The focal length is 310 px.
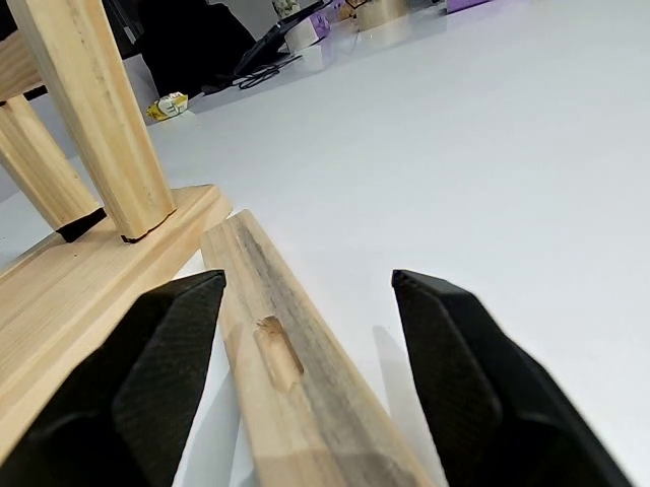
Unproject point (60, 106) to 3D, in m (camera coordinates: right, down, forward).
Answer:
(-0.130, -0.079, 0.155)

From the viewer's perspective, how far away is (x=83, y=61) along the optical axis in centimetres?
15.1

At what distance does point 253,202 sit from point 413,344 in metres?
0.187

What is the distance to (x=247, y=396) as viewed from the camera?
106 millimetres

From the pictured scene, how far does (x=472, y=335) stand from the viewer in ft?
0.203

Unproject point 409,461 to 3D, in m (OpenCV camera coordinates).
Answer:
(0.024, 0.050, 0.077)

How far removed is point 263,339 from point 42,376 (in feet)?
0.364

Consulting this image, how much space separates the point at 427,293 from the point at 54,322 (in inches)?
7.07

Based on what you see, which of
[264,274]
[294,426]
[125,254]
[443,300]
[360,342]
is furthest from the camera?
[125,254]

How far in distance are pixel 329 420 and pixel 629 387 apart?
0.086 metres

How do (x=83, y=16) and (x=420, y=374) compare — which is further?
(x=83, y=16)

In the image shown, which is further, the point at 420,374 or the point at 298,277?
the point at 298,277

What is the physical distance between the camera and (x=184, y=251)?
20.3 centimetres

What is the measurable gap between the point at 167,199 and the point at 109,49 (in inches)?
3.35

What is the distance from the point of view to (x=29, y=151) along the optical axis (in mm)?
224

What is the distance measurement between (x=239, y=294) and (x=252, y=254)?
1.21 inches

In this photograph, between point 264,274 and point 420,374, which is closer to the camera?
point 420,374

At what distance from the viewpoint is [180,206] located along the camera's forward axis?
0.219 m

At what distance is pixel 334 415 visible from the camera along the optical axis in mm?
91

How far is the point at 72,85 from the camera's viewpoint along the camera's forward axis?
0.493 ft

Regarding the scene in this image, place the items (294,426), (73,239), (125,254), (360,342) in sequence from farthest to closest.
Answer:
(73,239)
(125,254)
(360,342)
(294,426)

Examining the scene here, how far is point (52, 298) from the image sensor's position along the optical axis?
175mm

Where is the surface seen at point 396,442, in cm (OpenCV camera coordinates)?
(2.1, 4.8, 8.1)
